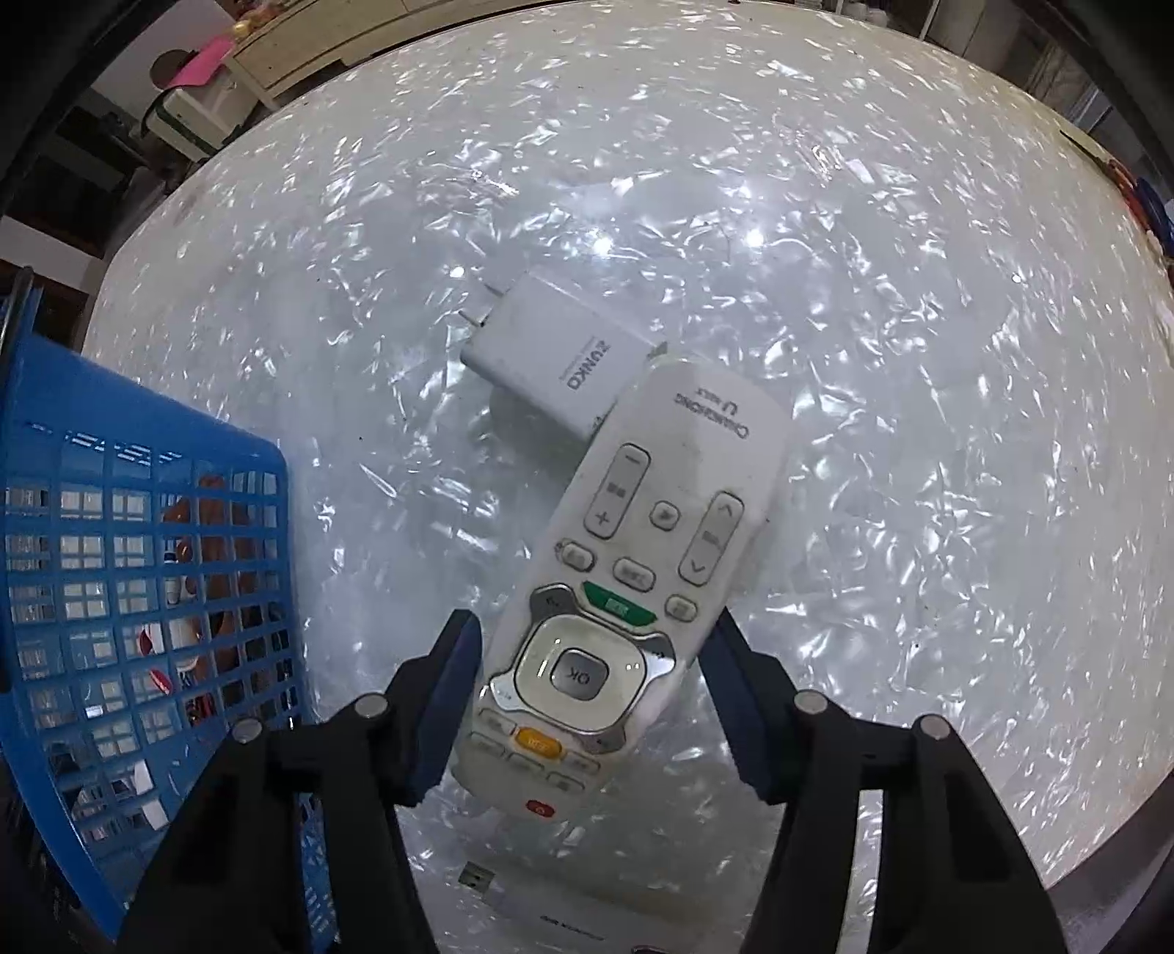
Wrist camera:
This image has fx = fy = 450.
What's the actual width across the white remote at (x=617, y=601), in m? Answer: 0.044 meters
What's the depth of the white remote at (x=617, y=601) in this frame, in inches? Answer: 3.9 inches
